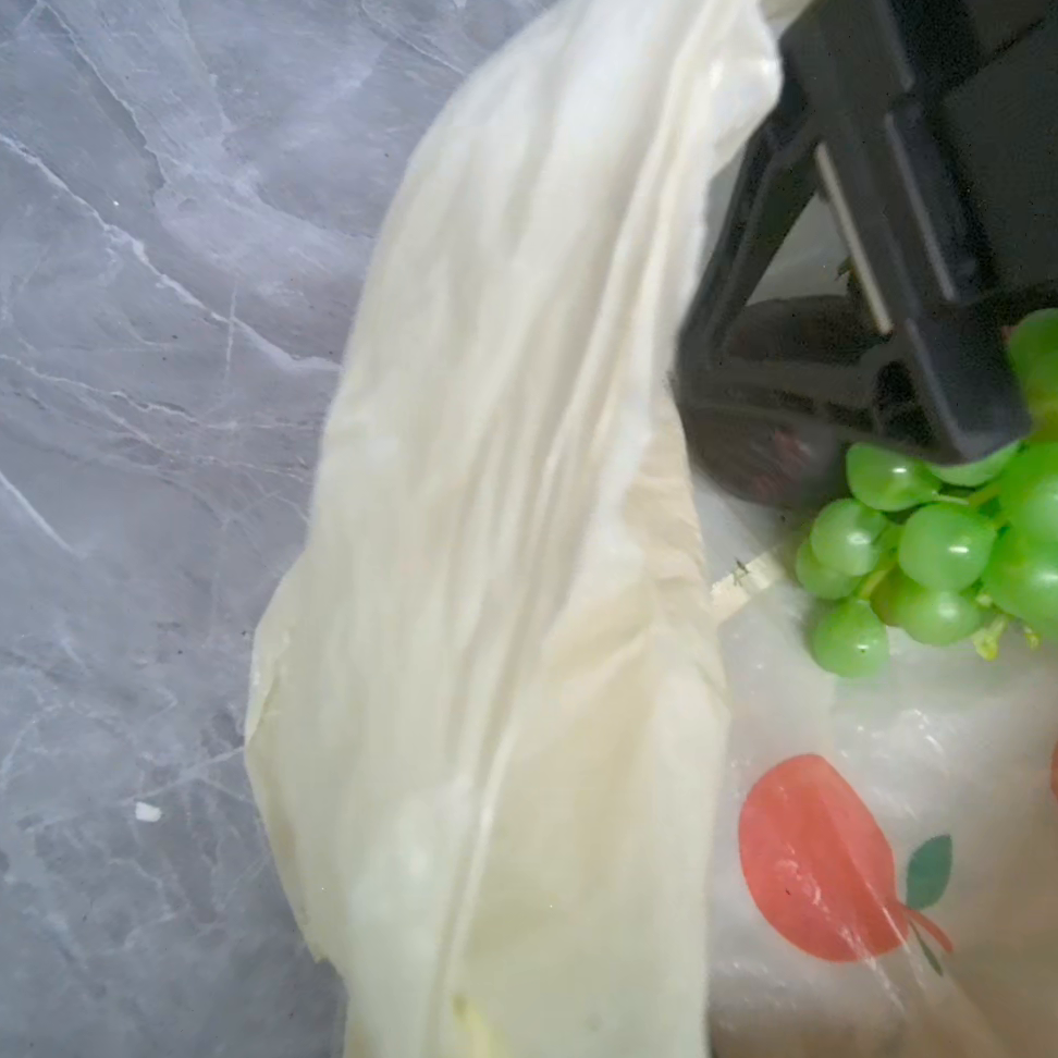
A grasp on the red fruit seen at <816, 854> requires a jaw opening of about 3.6 cm.
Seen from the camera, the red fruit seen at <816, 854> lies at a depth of 17.8 cm.
